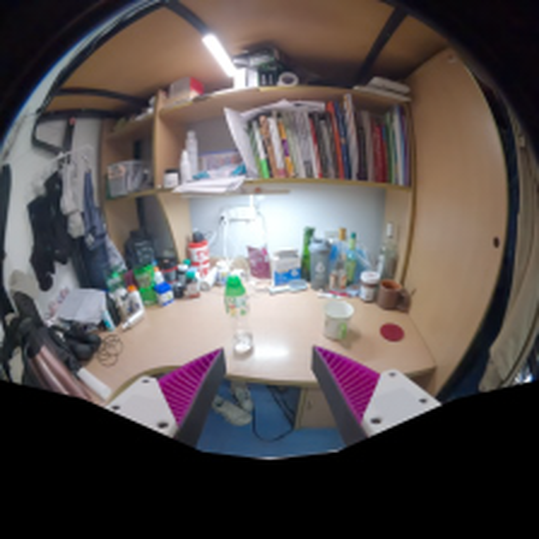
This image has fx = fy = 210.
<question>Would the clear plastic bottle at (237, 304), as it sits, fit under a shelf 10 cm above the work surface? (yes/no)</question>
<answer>no</answer>
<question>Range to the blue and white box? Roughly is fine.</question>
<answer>92 cm</answer>
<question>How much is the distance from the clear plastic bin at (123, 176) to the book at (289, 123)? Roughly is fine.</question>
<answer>73 cm</answer>
